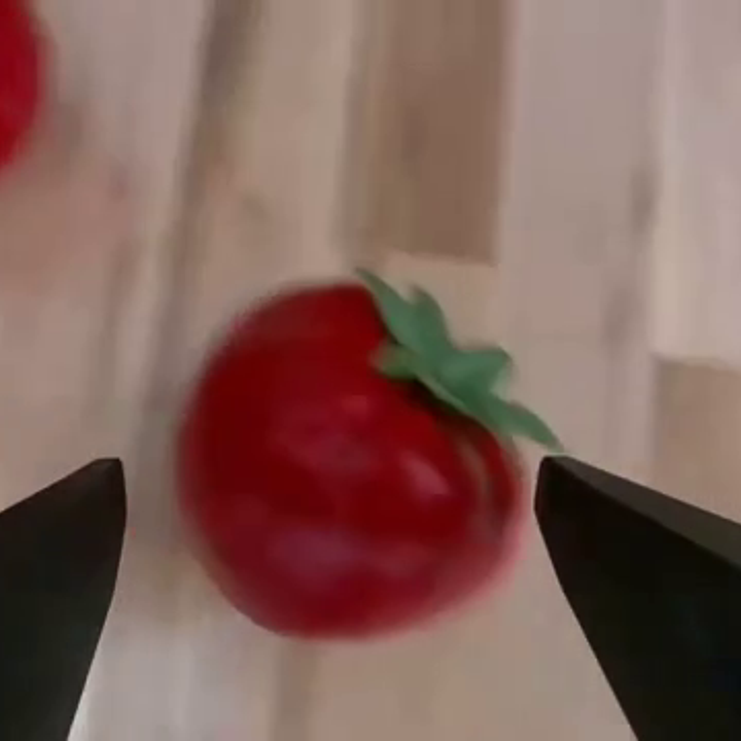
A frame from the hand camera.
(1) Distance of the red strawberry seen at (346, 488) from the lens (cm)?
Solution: Roughly 11 cm from the viewpoint.
